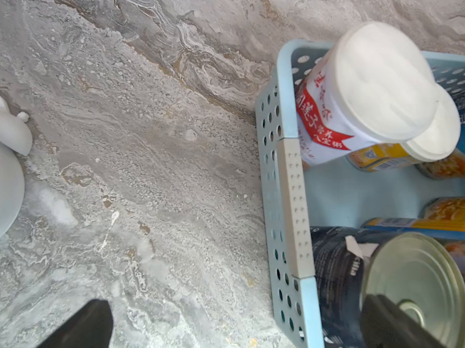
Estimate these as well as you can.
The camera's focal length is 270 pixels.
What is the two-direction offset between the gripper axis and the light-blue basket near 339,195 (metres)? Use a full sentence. The in-plane displacement from the gripper axis to the light-blue basket near 339,195 amounts to 0.101 m to the right and 0.065 m down.
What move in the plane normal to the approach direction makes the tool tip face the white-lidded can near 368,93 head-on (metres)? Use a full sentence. To center the white-lidded can near 368,93 on the tool axis, the gripper moves 0.068 m to the right and 0.052 m up.
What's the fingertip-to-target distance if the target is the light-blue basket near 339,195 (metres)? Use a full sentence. The light-blue basket near 339,195 lies roughly 0.195 m from the fingertips.
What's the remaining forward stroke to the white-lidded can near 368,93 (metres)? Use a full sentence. For the fingertips to be even with the white-lidded can near 368,93, the arm must advance 0.074 m.
